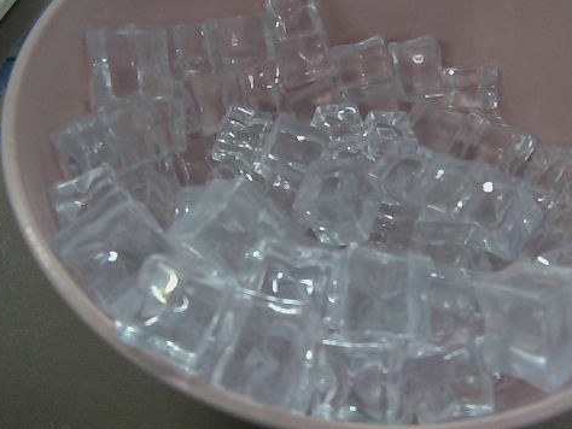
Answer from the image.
1. From this vantage point, how far off is the spot at pixel (9, 334)? Roughly is fine.
22 centimetres
2. From where the camera sits, does the spot at pixel (52, 111) lie nearer than the spot at pixel (537, 6)?
Yes
3. Can you tell how far the spot at pixel (524, 103) is from the camera? Roughly is fine.
23 centimetres
4. Given 8.4 centimetres, is the spot at pixel (556, 3) nearer the camera than that?
No
5. depth from camera for the spot at pixel (505, 340)
Roughly is fine.
14 centimetres
6. Find the depth of the spot at pixel (352, 254). Roughly is fine.
15 centimetres
7. Could you work out the distance between the spot at pixel (52, 111) and the spot at pixel (9, 334)? Roughly is fine.
10 centimetres
